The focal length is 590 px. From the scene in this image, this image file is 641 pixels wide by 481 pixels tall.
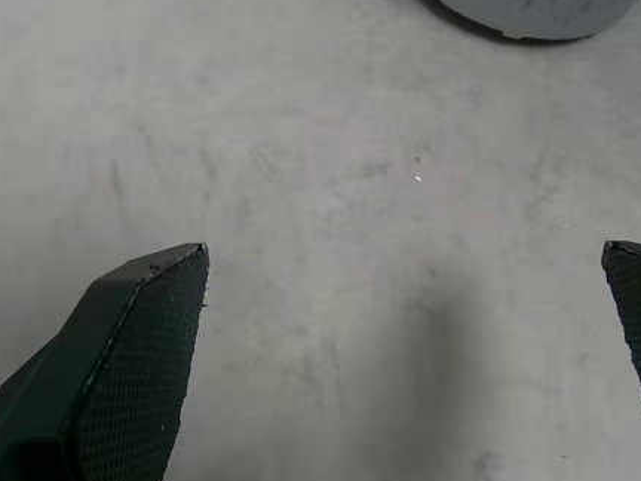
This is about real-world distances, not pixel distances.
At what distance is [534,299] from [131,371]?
0.278 ft

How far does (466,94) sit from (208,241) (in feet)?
0.237

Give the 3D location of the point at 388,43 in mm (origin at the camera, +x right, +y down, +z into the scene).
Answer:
(17, -49, 144)

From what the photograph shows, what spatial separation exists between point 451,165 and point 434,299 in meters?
0.033

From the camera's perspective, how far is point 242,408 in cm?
10.4

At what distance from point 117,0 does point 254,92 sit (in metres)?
0.042

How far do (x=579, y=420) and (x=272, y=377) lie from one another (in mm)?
58

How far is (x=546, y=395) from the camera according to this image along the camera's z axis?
11.2 centimetres

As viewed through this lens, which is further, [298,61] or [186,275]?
[298,61]

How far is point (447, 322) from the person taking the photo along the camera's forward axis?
0.117 m

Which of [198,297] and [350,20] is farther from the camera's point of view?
[350,20]

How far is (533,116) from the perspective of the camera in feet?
0.463

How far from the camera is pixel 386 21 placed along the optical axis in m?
0.147

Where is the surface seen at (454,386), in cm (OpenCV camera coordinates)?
(2.5, 2.8, 11.2)

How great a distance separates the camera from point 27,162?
120 mm

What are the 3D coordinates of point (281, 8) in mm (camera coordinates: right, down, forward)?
(-10, -59, 145)

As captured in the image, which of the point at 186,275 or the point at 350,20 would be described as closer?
the point at 186,275

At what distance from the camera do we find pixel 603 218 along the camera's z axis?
0.434 ft

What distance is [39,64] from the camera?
130 mm

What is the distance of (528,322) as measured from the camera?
11.9 centimetres

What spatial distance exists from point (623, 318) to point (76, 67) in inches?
4.80
